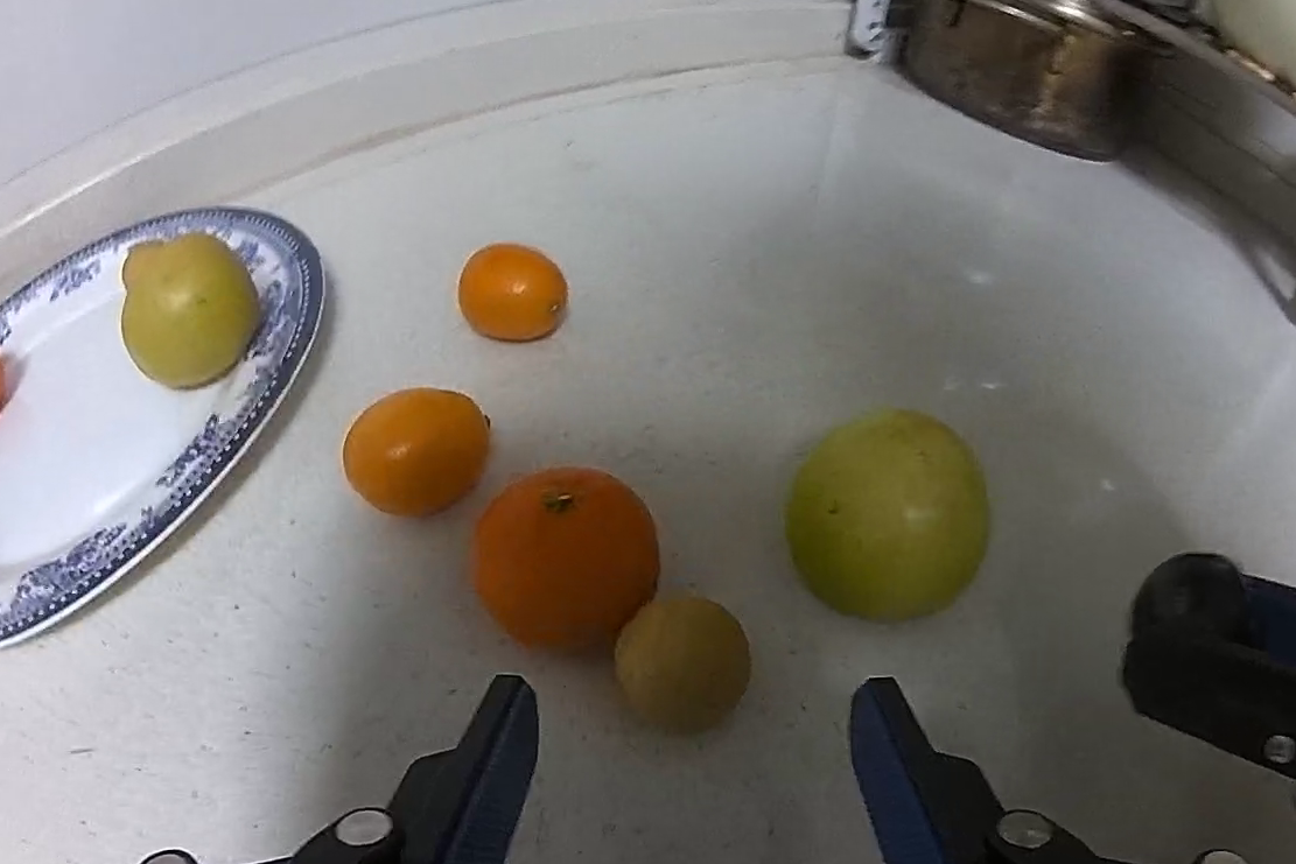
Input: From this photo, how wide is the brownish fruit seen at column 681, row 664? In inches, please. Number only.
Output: 1.1
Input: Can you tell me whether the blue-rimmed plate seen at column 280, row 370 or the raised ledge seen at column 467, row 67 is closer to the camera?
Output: blue-rimmed plate
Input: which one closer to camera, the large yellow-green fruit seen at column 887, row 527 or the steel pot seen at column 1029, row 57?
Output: large yellow-green fruit
